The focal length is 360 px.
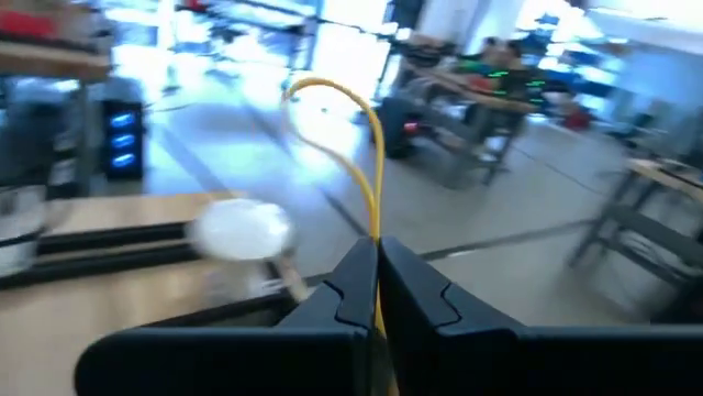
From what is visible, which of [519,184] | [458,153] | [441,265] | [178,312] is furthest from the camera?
[519,184]

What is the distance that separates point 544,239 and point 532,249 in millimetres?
270

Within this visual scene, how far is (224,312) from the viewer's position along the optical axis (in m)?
0.237

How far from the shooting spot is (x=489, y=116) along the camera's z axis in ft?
9.851

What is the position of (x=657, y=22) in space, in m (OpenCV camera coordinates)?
(3.668, -2.051, 4.204)

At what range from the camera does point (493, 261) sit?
231.5 cm

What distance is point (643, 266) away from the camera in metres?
2.288

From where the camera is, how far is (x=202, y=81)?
12.900 feet

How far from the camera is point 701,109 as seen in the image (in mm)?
4176

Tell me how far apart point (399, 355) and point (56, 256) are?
0.526 meters

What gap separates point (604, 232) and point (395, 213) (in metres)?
1.472

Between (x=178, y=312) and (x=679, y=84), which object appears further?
(x=679, y=84)

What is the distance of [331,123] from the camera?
12.155ft

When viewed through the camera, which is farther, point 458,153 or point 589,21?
point 589,21

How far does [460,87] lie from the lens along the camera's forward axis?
302.2cm

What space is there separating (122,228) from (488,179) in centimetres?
341.4

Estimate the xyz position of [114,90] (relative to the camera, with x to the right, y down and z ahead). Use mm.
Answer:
(-1278, -569, 1925)
